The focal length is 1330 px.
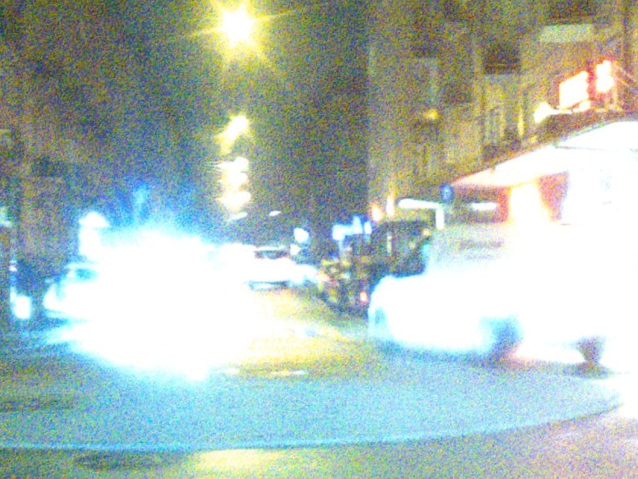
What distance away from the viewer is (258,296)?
66644 millimetres

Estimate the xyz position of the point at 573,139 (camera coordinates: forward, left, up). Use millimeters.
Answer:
(26201, -5076, 1907)

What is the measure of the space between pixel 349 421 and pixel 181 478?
2.37m

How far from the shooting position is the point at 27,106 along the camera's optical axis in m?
50.8

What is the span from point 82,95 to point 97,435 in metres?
49.7

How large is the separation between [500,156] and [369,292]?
6030mm

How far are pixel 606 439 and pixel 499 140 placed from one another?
32.6 m

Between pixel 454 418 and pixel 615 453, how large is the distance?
188 centimetres

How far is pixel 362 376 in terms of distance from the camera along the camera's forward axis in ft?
46.8

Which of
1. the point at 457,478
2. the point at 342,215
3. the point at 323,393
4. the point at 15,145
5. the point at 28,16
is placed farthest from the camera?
the point at 342,215

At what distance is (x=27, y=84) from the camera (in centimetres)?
5053

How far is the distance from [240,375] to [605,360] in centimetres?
548

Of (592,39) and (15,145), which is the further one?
(15,145)

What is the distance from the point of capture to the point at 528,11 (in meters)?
37.1

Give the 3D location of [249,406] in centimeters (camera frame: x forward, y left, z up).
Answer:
(1183, 62, -141)

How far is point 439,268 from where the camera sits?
1906cm

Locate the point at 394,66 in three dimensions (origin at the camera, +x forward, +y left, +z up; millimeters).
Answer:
(71981, -4142, 8966)

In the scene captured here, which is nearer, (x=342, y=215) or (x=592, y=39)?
(x=592, y=39)

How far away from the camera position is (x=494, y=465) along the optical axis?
9.02 meters

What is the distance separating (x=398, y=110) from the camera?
72.2 meters

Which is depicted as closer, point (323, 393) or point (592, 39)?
point (323, 393)

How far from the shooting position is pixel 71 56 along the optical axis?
6276 centimetres

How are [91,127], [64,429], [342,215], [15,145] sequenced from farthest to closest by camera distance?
[91,127]
[342,215]
[15,145]
[64,429]
